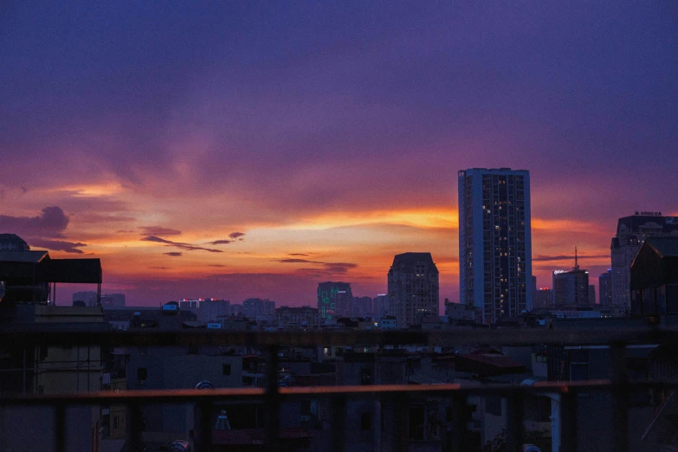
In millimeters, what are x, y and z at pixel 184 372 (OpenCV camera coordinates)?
(-5646, 5347, 23000)

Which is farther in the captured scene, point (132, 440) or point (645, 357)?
point (645, 357)

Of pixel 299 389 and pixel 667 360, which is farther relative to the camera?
pixel 667 360

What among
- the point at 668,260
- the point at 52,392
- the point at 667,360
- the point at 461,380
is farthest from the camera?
the point at 668,260

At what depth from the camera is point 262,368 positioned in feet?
10.7

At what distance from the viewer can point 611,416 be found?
3588 millimetres

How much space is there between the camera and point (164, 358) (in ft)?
75.7

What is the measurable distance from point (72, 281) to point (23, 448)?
21298mm

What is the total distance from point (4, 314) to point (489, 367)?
1245 centimetres

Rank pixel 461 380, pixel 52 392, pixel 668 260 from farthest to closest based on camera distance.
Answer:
pixel 668 260
pixel 461 380
pixel 52 392

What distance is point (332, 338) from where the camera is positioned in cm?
316

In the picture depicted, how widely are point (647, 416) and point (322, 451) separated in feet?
6.53

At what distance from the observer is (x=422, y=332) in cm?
321

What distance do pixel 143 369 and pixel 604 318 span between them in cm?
1634

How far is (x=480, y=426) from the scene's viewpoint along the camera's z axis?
14.5ft

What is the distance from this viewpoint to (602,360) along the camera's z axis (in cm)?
588

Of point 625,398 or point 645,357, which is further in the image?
point 645,357

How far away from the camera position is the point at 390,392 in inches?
125

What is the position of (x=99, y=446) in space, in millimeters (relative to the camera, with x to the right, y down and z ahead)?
(-1458, 1340, 3838)

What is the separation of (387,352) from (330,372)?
2952 centimetres

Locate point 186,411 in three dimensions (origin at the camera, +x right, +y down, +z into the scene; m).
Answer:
(-0.80, 0.98, 3.31)

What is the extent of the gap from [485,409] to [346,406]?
4.07 feet

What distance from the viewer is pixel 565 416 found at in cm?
349
